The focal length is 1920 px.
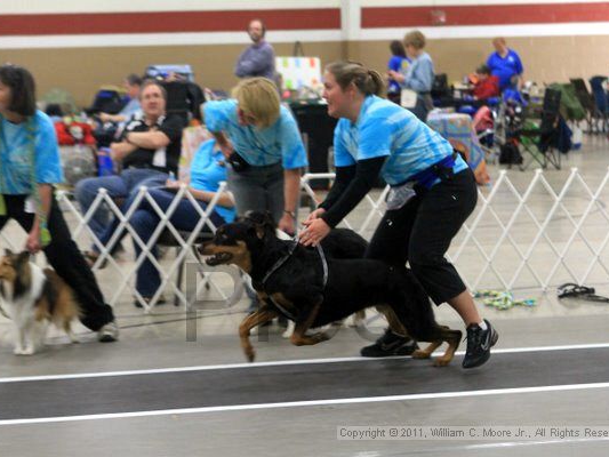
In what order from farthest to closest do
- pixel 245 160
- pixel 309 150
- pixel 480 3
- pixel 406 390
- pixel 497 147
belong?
pixel 480 3 → pixel 497 147 → pixel 309 150 → pixel 245 160 → pixel 406 390

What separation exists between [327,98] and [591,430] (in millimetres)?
1969

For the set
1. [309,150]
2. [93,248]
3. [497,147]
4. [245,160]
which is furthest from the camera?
[497,147]

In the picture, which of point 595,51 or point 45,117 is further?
point 595,51

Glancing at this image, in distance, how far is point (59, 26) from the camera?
29.0 metres

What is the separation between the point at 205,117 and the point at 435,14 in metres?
21.6

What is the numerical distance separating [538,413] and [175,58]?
893 inches

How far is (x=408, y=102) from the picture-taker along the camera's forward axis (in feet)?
68.6

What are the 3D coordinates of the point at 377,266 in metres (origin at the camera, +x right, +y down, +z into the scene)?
(0.32, 0.17, 8.45)

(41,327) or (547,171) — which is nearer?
(41,327)

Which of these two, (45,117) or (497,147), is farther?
(497,147)

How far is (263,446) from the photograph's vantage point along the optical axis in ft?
22.7

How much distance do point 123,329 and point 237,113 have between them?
4.70ft

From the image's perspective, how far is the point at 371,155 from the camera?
7.99m

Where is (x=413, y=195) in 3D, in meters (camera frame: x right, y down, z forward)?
(0.48, -0.14, 8.47)

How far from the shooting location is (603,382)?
8244mm

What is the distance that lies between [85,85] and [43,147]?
67.0 feet

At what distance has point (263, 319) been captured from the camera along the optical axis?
8386 mm

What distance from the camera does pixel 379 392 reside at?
809cm

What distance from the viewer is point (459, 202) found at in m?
8.39

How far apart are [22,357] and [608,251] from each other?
540cm

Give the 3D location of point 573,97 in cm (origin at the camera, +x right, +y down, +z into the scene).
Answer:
(384, -187, 2739)

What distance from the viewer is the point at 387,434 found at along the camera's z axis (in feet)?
23.3
